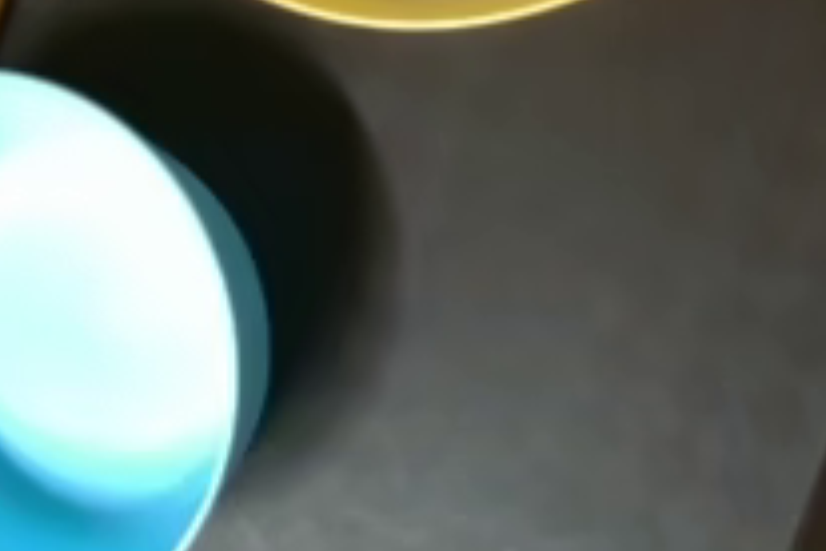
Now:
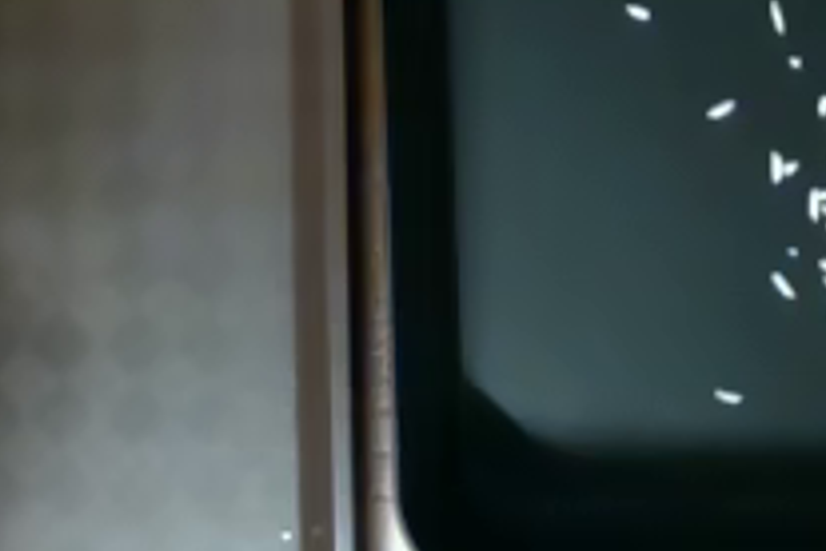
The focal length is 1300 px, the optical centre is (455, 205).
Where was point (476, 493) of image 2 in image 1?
out of view
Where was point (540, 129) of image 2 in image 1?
out of view
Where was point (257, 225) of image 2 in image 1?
[798, 424]
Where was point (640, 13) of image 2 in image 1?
out of view
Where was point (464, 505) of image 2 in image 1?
out of view
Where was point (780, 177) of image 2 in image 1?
out of view
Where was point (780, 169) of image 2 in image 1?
out of view
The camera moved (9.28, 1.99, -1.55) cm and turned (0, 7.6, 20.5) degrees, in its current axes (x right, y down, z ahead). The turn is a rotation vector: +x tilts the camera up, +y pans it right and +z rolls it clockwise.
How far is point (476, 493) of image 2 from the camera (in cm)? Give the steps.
Match in image 1: out of view, so can't triangulate
Depth by eye ~ 29.2 cm
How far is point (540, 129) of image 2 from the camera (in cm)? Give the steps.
Match in image 1: out of view, so can't triangulate
Depth by eye ~ 28.7 cm
